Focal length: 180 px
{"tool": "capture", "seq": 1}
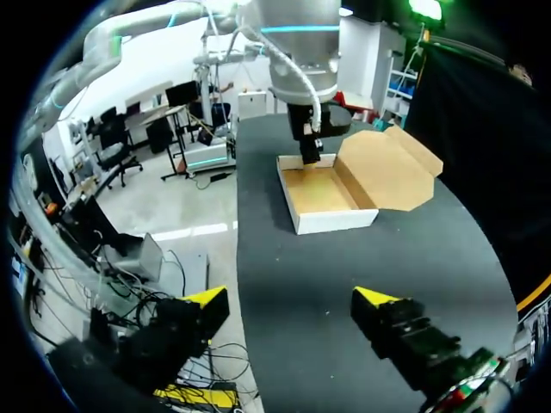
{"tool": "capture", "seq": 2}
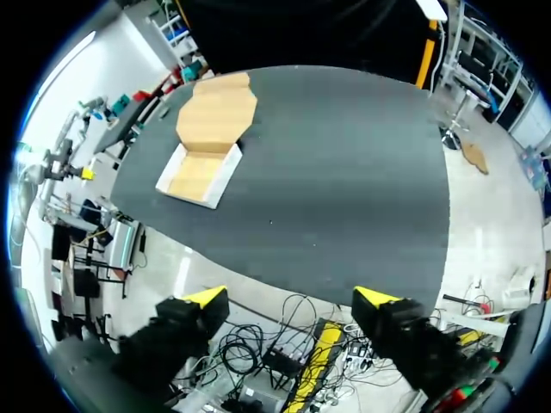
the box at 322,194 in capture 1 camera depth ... 14 in
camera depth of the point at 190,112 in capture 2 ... 14 in
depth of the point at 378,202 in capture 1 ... 11 in
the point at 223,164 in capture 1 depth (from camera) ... 65 in
